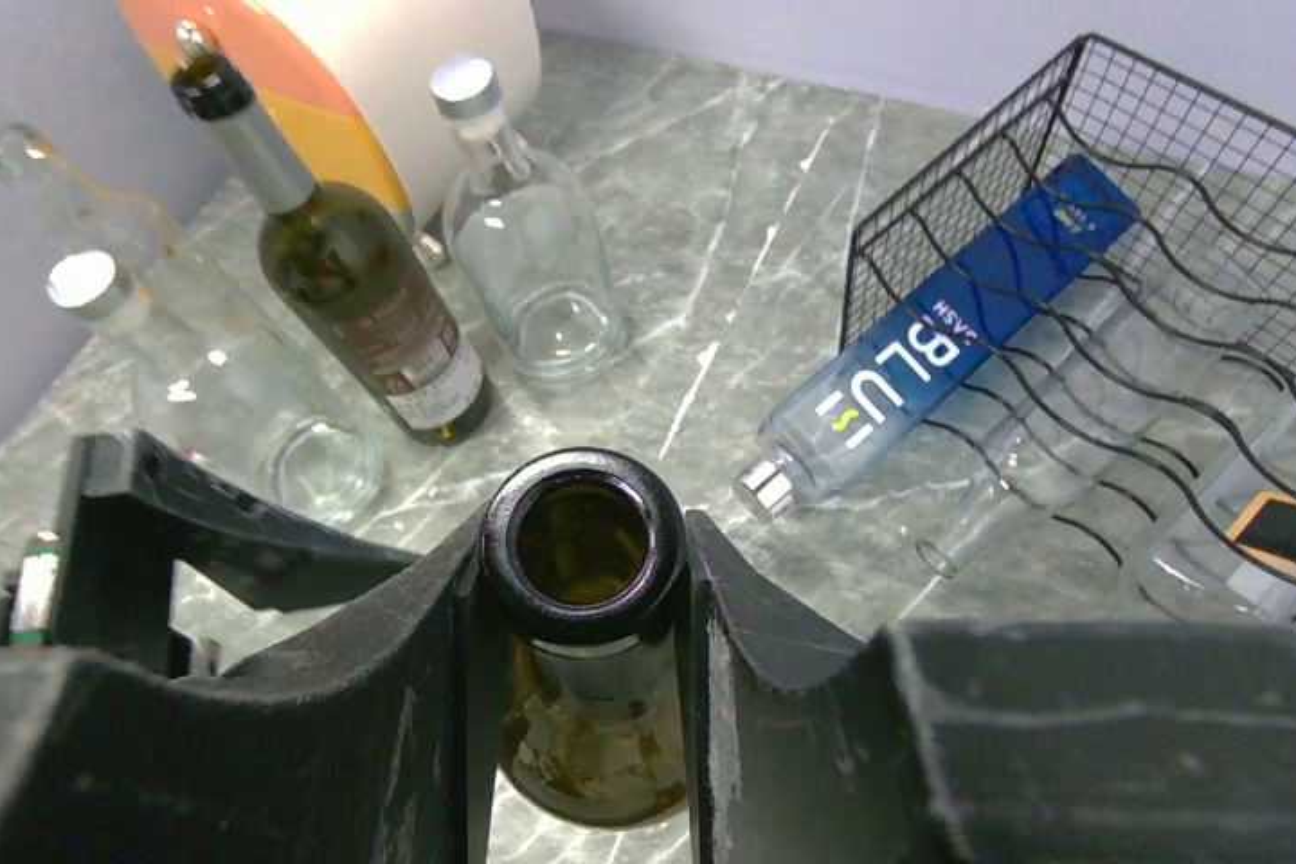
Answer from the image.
For the black cap at <213, 90> and the wine bottle at <346, 274>, which is farther from the camera?
A: the black cap B: the wine bottle
B
How much is the width of the black cap at <213, 90>?
A: 2.8 centimeters B: 4.6 centimeters
A
